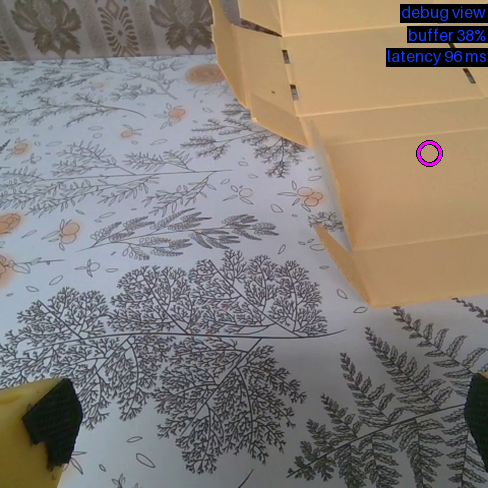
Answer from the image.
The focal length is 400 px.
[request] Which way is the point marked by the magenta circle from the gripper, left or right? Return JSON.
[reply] {"answer": "right"}
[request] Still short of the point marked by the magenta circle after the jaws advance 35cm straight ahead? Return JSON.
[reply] {"answer": false}
